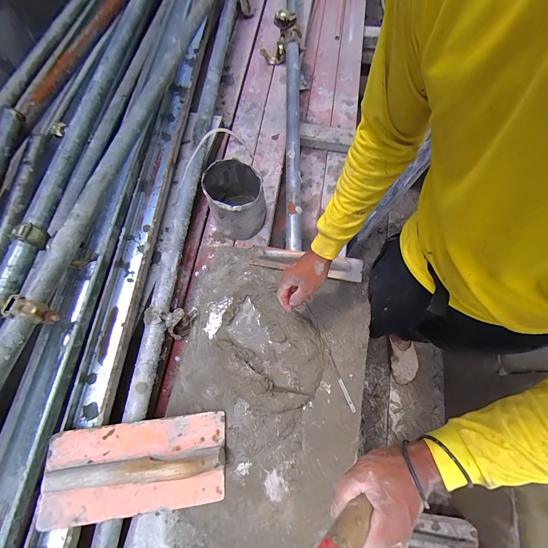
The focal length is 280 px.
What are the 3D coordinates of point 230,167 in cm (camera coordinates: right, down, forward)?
(-12.5, -30.3, 81.4)

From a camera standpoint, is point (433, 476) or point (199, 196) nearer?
point (433, 476)

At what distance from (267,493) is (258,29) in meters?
1.628

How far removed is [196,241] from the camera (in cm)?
89.4

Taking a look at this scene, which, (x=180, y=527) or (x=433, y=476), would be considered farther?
(x=180, y=527)

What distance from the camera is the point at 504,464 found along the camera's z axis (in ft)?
1.017

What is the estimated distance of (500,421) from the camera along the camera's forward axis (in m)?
0.327

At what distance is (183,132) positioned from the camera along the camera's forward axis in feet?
2.986

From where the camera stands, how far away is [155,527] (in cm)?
60.0

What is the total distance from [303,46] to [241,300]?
1.073 m

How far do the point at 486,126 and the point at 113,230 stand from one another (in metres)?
0.780

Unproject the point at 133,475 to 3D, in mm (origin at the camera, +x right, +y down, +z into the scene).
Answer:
(-266, 383, 539)

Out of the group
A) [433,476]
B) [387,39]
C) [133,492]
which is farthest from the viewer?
[133,492]

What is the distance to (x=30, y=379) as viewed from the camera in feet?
2.010

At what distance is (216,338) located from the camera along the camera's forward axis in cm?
72.8

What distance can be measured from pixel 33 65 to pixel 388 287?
1.440 meters

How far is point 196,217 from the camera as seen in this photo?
0.906m

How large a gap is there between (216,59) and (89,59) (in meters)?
0.417

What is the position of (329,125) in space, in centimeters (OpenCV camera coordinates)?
(22.2, -59.4, 113.8)

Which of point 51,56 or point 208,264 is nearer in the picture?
point 208,264

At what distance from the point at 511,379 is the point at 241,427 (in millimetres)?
846

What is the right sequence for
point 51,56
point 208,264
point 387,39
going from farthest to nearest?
point 51,56
point 208,264
point 387,39

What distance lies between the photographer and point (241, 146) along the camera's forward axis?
3.252 feet
